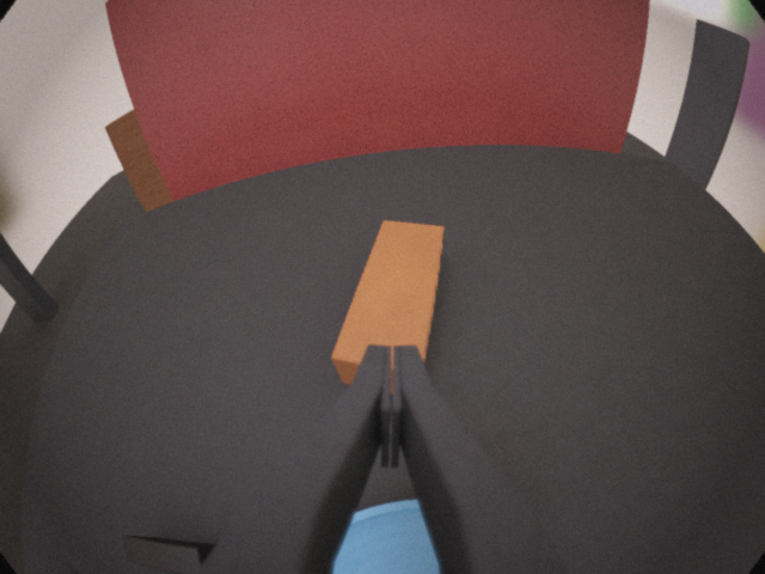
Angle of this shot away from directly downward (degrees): 41
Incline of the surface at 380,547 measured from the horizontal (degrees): 17
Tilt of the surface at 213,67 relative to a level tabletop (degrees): 90
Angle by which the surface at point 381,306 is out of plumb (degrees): 90
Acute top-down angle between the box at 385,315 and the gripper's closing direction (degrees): 78
